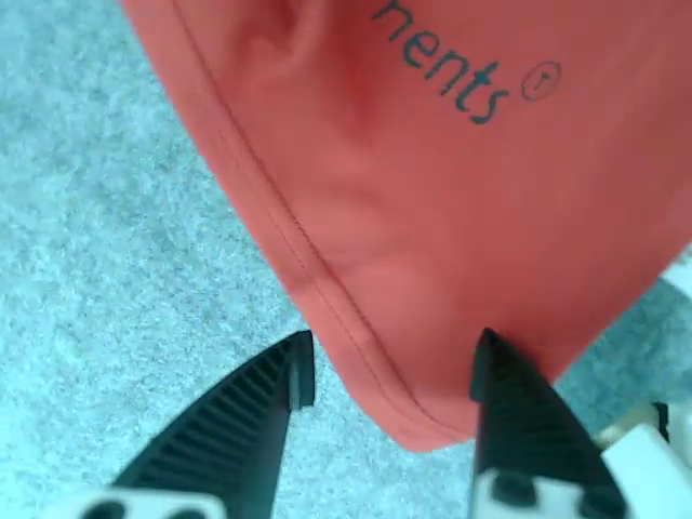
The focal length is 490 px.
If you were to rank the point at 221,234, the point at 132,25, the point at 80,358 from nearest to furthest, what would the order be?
the point at 132,25
the point at 221,234
the point at 80,358

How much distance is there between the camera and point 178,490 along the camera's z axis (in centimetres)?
8.0

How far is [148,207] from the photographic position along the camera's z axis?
8.55 inches

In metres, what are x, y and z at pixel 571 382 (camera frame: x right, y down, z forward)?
(0.107, 0.057, 0.231)

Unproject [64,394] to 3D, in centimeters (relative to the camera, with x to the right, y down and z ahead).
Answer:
(-14.5, 6.9, 25.4)

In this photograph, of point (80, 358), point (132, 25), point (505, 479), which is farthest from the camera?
point (80, 358)

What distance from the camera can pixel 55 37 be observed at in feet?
0.648

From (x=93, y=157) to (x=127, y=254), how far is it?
0.147 ft

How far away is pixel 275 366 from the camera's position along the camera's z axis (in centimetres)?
11.5

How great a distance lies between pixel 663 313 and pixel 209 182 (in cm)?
20.9

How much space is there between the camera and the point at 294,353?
12.2 cm

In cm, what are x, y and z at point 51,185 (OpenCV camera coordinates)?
(-13.0, -3.3, 21.7)

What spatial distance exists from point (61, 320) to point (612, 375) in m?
0.265

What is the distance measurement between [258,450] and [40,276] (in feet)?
0.633

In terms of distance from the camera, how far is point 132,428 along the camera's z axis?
25.9cm

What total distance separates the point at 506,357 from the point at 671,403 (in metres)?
0.167

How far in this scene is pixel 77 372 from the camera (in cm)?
24.9

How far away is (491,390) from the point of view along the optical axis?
0.103m

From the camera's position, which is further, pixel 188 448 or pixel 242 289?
pixel 242 289

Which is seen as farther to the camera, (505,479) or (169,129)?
(169,129)

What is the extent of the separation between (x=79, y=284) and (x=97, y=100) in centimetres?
8.6

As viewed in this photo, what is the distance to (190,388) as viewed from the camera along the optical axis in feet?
0.814

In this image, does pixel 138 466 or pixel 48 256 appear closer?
pixel 138 466
